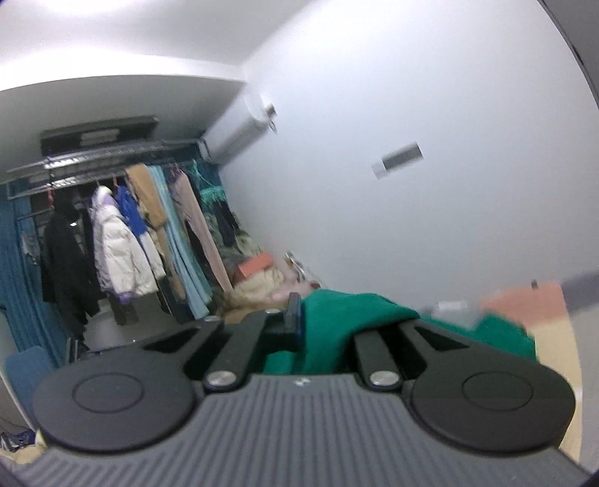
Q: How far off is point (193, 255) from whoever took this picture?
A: 1792 mm
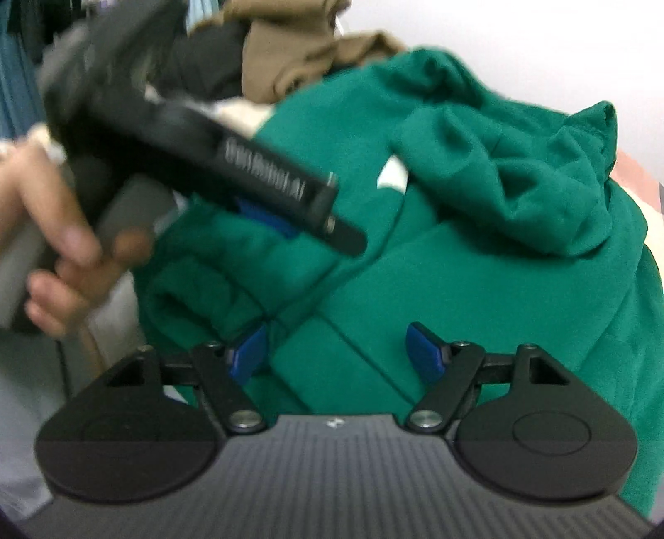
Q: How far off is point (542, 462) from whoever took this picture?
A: 36 mm
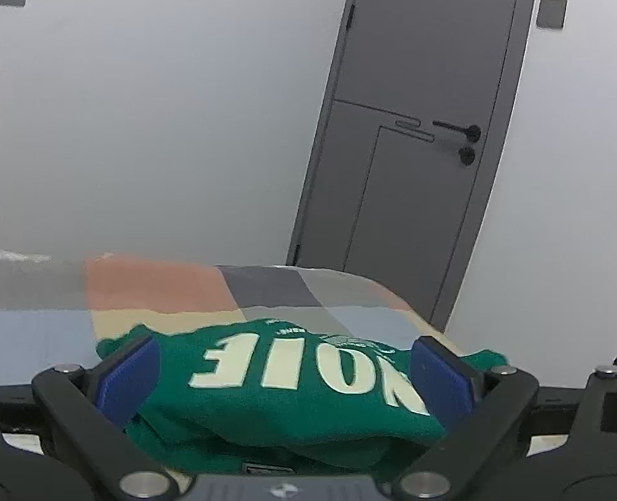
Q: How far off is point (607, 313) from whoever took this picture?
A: 896 mm
